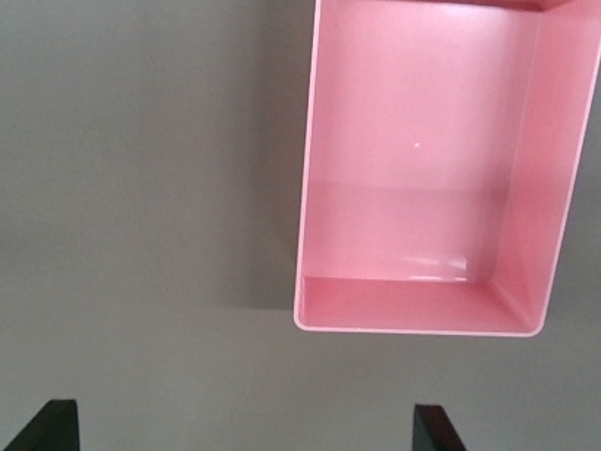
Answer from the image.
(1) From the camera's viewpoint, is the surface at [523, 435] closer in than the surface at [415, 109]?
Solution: nope
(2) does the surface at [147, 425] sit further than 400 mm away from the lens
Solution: yep
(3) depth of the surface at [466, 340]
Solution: around 665 mm
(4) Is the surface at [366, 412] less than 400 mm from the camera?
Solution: nope
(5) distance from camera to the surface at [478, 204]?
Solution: around 612 mm
